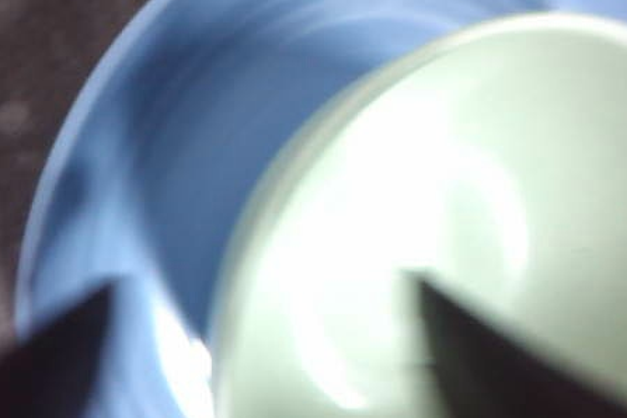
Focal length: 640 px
**Question:** Where does the bowl near (x=509, y=220) sit laterally compared with the fingertips? Tell me briefly.
**Answer:** Maybe 6.7 cm to the right.

**Question:** Project the fingertip-to-bowl near (x=509, y=220) vector onto the approach axis: how long is it? Tell me briefly.
**Answer:** 5.4 cm along the approach axis.

